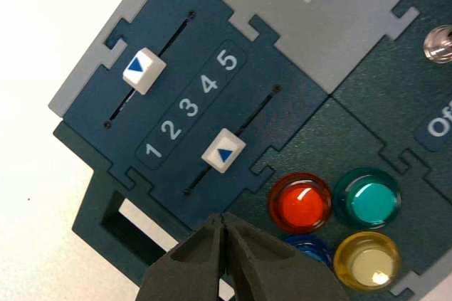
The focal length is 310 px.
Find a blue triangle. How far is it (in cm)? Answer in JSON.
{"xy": [224, 153], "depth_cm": 14.9}
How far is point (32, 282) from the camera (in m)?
0.287
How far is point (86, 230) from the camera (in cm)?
17.9
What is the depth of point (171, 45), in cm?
15.8
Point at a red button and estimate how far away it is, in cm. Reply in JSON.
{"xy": [300, 193], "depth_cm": 15.7}
